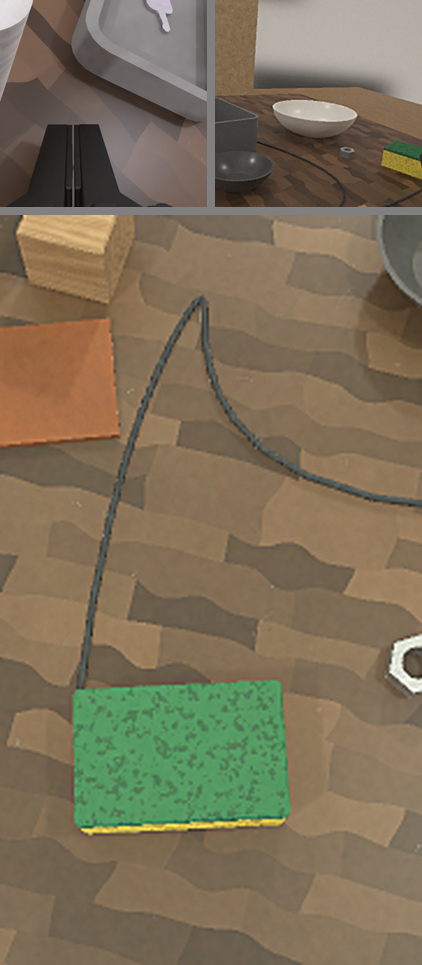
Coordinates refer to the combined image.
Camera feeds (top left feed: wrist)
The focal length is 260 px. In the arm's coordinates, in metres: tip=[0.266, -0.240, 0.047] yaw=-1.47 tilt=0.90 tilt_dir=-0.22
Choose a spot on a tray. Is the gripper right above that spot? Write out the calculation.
Tray: pixel (174, 51)
Spot straight below the gripper: (63, 148)
Offset right in the picture: about 0.085 m
Offset up in the picture: about 0.082 m
Picture right, in the arm's axes = (cos(yaw), sin(yaw)) = (cos(-1.47), sin(-1.47)) = (0.101, -0.995)
Picture up, in the arm's axes = (-sin(yaw), cos(yaw)) = (0.995, 0.101)
Move = offset right * picture right + offset up * picture up = 0.085 * (0.101, -0.995) + 0.082 * (0.995, 0.101) = (0.090, -0.076) m
Target = tip + move = (0.266, -0.240) + (0.090, -0.076) = (0.356, -0.316) m
Distance to move = sqrt(0.090^2 + (-0.076)^2) = 0.118 m
Lined up (within 0.02 m)? 0.118 >= 0.02, so no
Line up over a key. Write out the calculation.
Key: pixel (161, 11)
Spot straight below the gripper: (63, 148)
Offset right in the picture: about 0.077 m
Offset up in the picture: about 0.116 m
Picture right, in the arm's axes = (cos(yaw), sin(yaw)) = (cos(-1.47), sin(-1.47)) = (0.101, -0.995)
Picture up, in the arm's axes = (-sin(yaw), cos(yaw)) = (0.995, 0.101)
Move = offset right * picture right + offset up * picture up = 0.077 * (0.101, -0.995) + 0.116 * (0.995, 0.101) = (0.123, -0.065) m
Target = tip + move = (0.266, -0.240) + (0.123, -0.065) = (0.389, -0.305) m
Distance to move = sqrt(0.123^2 + (-0.065)^2) = 0.139 m
Lined up already (within 0.02 m)? 0.139 >= 0.02, so no
